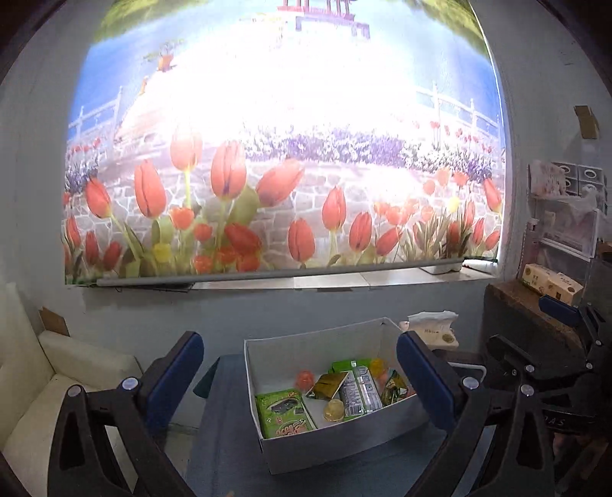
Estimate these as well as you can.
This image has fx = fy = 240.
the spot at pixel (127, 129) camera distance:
0.379 m.
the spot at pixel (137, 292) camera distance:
0.553 m.
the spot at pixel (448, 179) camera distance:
0.535 m.
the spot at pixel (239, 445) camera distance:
0.285 m.
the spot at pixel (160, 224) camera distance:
0.468 m.
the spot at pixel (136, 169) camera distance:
0.411 m.
